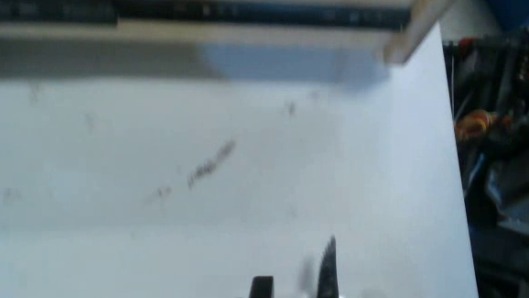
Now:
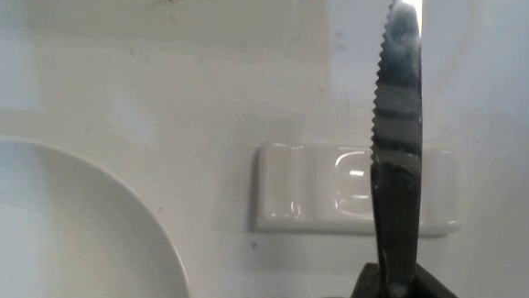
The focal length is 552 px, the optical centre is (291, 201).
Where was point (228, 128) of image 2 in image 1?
[213, 288]
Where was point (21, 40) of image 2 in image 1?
[46, 239]
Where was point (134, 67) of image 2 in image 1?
[137, 249]
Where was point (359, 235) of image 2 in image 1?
out of view
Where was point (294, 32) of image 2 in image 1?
[257, 207]
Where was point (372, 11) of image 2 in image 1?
[314, 184]
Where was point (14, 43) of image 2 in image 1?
[40, 242]
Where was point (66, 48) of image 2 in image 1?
[82, 241]
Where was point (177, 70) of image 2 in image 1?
[170, 247]
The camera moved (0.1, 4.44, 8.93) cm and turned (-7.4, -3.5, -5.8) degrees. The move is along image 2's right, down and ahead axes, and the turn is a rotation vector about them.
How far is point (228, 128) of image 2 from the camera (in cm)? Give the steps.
Match in image 1: (213, 288)
Lens distortion: small
Corrected for the turn = (213, 288) rotated by (7.4, 3.5, 5.8) degrees = (243, 209)
Shift in y = 209 - 128 = 81 px
Pixels from centre = 209 - 201 = 8 px
Depth = (focal length * move down - pixels from centre * move ahead) / shift = (552 * 4.44 - 8 * 8.93) / 81 = (2450.88 - 71.44) / 81 = 2379.44 / 81 = 29.4 cm
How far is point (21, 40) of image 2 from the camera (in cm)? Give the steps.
Match in image 1: (46, 239)
Lens distortion: small
Corrected for the turn = (46, 239) rotated by (7.4, 3.5, 5.8) degrees = (86, 145)
Shift in y = 145 - 40 = 105 px
Pixels from centre = 145 - 201 = -56 px
Depth = (focal length * move down - pixels from centre * move ahead) / shift = (552 * 4.44 - (-56) * 8.93) / 105 = (2450.88 - (-500.08)) / 105 = 2950.96 / 105 = 28.1 cm
